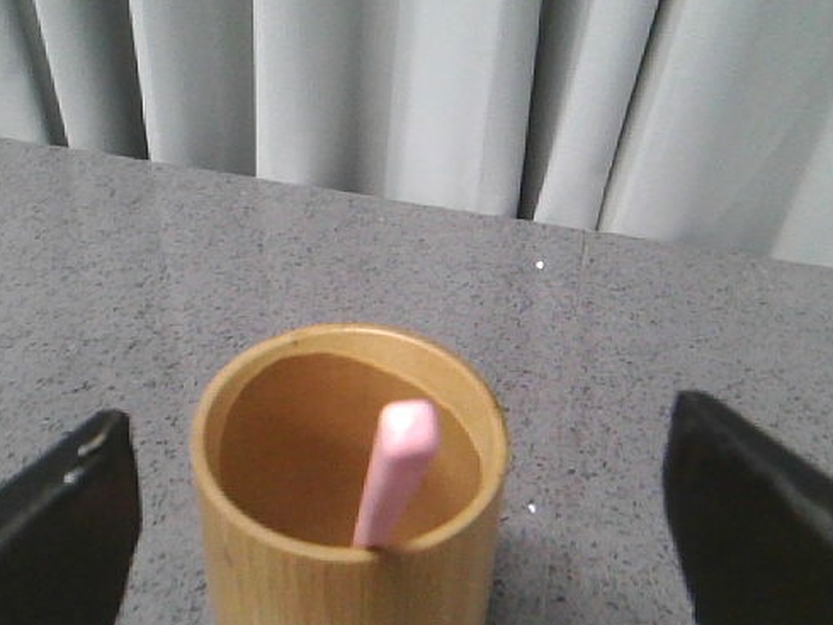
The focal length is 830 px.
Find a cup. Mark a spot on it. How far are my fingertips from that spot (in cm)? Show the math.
Where the fingertips would meet: pixel (417, 464), depth ~ 11.7 cm
Cup: pixel (286, 420), depth ~ 25.5 cm
Forward = object depth - fingertip depth = 25.5 - 11.7 = 13.8 cm
Right of the fingertips ~ -3.6 cm
Down from the fingertips ~ 2.5 cm
Distance = sqrt(forward**2 + right**2 + down**2) = sqrt(13.8**2 + (-3.6)**2 + 2.5**2) = 14.5 cm
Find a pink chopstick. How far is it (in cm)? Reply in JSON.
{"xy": [407, 437], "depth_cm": 10.9}
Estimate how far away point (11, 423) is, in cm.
38.7
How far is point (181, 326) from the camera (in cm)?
44.9
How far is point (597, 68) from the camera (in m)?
0.493
